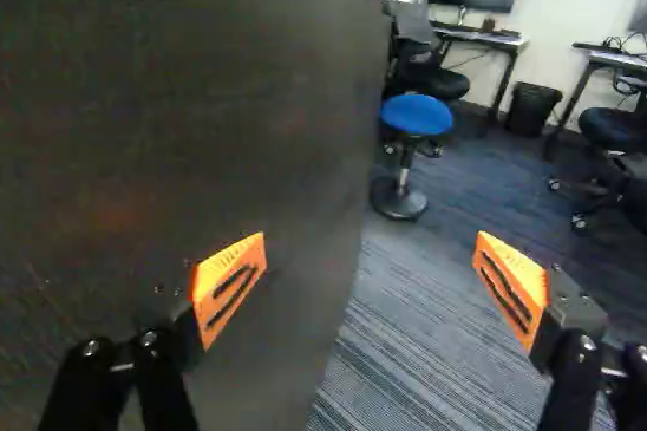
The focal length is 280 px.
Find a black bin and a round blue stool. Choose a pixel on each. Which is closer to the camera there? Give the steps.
Black bin: at (533, 105), depth ≈ 233.9 cm
Round blue stool: at (419, 117), depth ≈ 116.8 cm
Depths: 116.8 < 233.9
Closer to the camera: round blue stool
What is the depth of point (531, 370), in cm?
90.4
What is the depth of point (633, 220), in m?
1.538
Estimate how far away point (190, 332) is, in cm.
11.5
